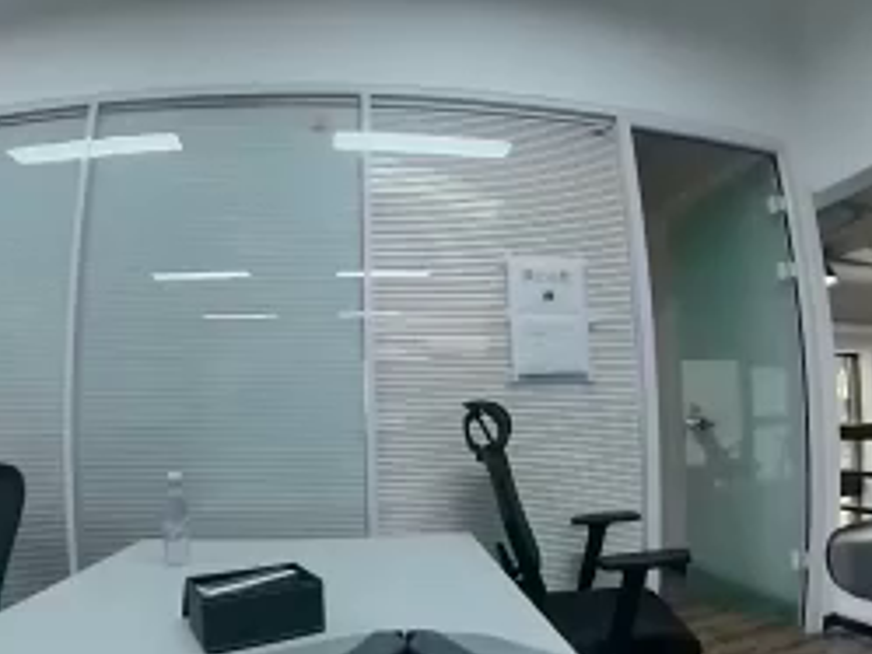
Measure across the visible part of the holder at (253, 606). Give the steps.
Real size ≈ 21.4 cm
Opposite edges: (187, 617), (323, 598)
Size in the image = √((323 − 187)² + (617 − 598)²) = 137 px
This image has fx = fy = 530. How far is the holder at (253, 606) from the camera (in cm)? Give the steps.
Distance = focal length × real size ÷ size in the image = 530 × 21.4 ÷ 137 = 82.8 cm
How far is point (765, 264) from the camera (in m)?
2.255
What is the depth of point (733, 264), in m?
2.382
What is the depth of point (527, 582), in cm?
143.1
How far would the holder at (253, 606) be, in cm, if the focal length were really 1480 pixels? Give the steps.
Distance = focal length × real size ÷ size in the image = 1480 × 21.4 ÷ 137 = 231.2 cm
